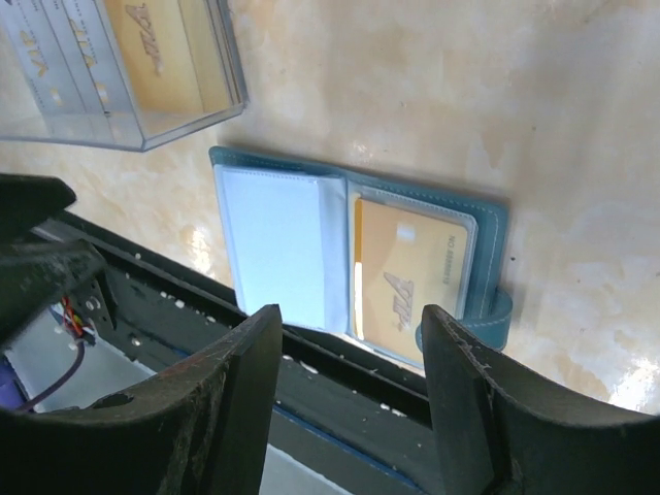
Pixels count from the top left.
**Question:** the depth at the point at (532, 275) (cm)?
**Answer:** 18.2 cm

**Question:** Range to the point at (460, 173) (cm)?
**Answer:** 18.0 cm

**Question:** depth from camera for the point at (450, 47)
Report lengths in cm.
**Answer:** 15.9 cm

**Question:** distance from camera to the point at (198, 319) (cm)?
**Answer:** 35.9 cm

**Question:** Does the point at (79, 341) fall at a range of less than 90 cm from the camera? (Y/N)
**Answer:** Y

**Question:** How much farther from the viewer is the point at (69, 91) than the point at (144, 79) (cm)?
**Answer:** 5.2 cm

